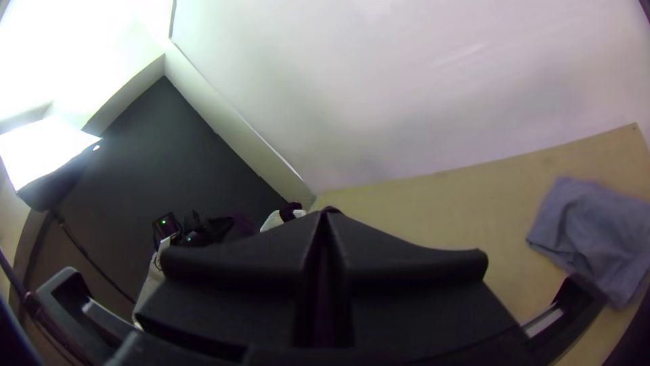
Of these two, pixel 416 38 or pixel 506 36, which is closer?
pixel 506 36

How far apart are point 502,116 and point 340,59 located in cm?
50.8

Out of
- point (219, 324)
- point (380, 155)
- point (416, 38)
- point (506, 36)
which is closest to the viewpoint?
point (219, 324)

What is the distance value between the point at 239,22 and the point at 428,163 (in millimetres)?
892

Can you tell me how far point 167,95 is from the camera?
1.518 metres

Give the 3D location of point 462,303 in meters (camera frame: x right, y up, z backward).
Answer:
(0.027, -0.029, -0.032)

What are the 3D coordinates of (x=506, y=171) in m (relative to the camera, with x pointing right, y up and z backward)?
(0.425, -0.036, -0.426)

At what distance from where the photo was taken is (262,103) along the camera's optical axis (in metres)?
1.072

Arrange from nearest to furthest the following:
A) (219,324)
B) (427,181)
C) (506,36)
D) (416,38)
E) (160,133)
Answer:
(219,324) < (506,36) < (416,38) < (427,181) < (160,133)

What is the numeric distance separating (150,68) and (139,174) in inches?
30.60

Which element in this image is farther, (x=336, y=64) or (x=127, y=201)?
(x=127, y=201)

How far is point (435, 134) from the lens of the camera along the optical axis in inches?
26.76

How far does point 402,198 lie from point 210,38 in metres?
1.068

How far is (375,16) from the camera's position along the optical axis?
1.691ft

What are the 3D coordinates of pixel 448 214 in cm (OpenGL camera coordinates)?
(29.1, -13.9, -48.3)

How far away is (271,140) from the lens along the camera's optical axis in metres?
1.293

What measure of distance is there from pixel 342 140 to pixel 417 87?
1.377ft

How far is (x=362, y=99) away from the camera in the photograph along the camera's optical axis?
747mm

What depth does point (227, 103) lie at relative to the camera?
126.0 cm

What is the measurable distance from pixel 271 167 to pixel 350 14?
4.017ft

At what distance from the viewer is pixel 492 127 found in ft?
1.769

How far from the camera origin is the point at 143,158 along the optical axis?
1.340m

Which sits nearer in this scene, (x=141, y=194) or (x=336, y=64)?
(x=336, y=64)
